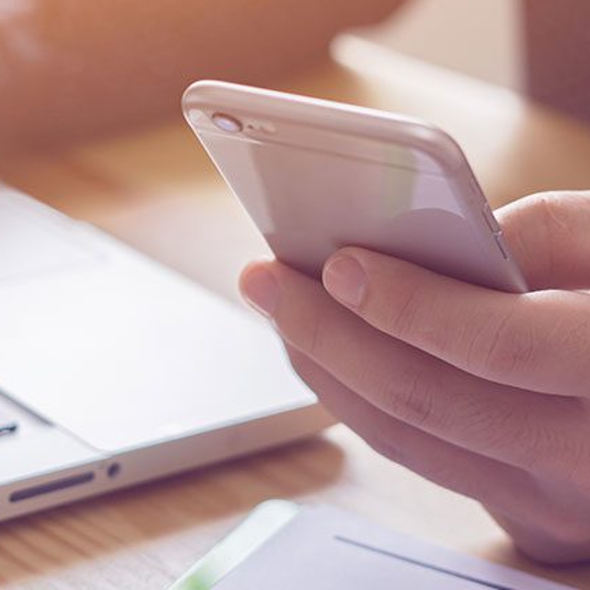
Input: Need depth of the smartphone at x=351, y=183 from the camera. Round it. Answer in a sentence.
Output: Its depth is about 55 cm.
